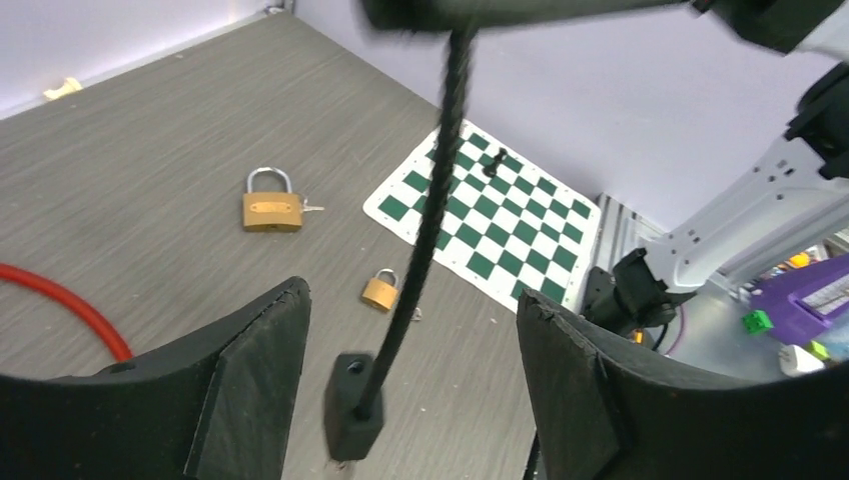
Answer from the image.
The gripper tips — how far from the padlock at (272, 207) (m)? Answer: That's about 0.426 m.
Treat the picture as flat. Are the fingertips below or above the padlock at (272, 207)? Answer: In the picture, the fingertips are below the padlock at (272, 207).
